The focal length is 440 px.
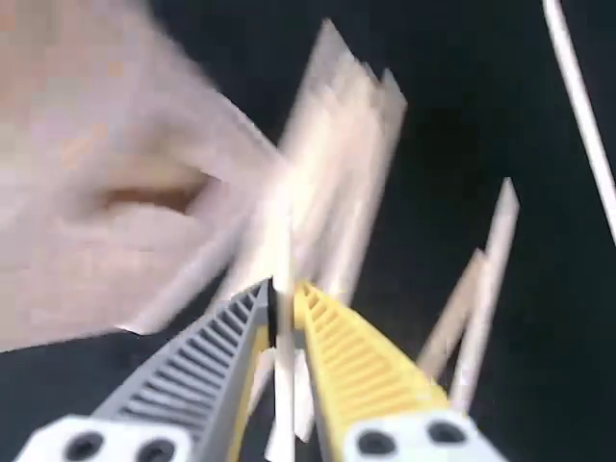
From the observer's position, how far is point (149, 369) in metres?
0.090

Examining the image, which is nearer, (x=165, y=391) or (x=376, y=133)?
(x=165, y=391)

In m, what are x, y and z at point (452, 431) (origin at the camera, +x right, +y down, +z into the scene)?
(0.026, 0.035, 0.074)

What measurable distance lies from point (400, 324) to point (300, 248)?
7.1cm

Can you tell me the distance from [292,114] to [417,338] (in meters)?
0.152

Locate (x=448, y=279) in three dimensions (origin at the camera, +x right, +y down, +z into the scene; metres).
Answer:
(0.083, 0.030, 0.243)

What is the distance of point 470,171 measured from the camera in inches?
9.76

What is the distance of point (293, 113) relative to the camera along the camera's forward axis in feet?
0.893

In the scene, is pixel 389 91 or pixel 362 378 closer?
pixel 362 378

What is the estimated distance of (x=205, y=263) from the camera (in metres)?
0.261

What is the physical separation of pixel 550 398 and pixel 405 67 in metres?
0.197

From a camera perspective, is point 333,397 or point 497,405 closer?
point 333,397

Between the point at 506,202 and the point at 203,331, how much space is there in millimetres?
199

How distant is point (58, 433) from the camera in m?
0.070

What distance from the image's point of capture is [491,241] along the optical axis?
24.1 cm

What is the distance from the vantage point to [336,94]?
0.884 ft

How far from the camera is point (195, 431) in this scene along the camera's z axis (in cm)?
7.5

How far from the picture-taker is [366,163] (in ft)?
0.854

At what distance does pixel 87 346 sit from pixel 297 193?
0.166 m

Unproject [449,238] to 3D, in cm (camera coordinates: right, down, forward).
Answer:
(8.5, 0.7, 24.6)

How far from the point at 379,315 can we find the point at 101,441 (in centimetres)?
19.4
